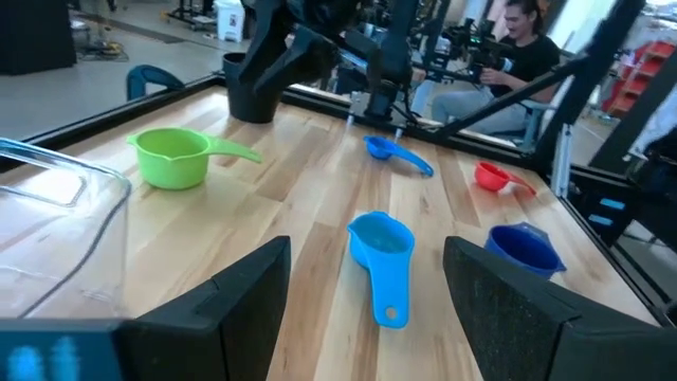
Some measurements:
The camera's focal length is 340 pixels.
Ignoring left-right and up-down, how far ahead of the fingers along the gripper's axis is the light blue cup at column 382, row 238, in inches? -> 9 inches
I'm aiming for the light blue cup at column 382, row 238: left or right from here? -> right
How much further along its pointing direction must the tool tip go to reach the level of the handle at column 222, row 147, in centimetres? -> 30 centimetres
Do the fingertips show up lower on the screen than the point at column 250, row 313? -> no
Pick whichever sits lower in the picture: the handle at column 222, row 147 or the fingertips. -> the fingertips
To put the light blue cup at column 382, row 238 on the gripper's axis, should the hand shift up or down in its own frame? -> down
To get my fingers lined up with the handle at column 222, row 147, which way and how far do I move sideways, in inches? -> 6 inches to the left
